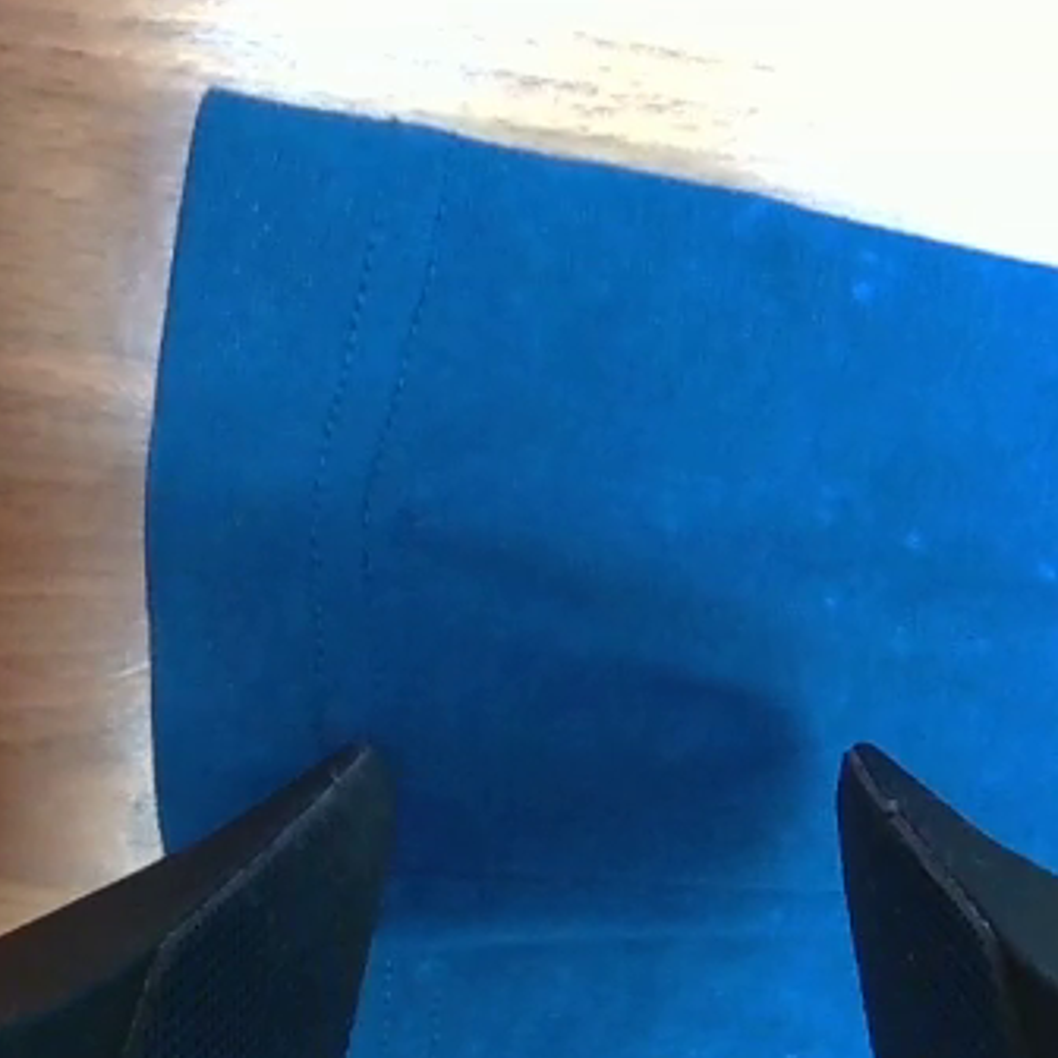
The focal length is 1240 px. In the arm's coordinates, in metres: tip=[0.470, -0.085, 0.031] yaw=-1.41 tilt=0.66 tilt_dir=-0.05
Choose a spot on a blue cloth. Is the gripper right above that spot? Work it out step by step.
Blue cloth: pixel (596, 489)
Where the gripper would land: (600, 759)
Gap right in the picture ≈ -0.001 m
Gap up in the picture ≈ 0.034 m
Picture right, in the arm's axes = (cos(yaw), sin(yaw)) = (cos(-1.41), sin(-1.41)) = (0.160, -0.987)
Picture up, in the arm's axes = (-sin(yaw), cos(yaw)) = (0.987, 0.160)
Move = gap right · picture right + gap up · picture up = -0.001 · (0.160, -0.987) + 0.034 · (0.987, 0.160) = (0.033, 0.006) m
Target = tip + move = (0.470, -0.085) + (0.033, 0.006) = (0.503, -0.079) m
Distance to move = √(0.033² + 0.006²) = 0.034 m
Lined up (within 0.02 m)? 0.034 ≥ 0.02, so no
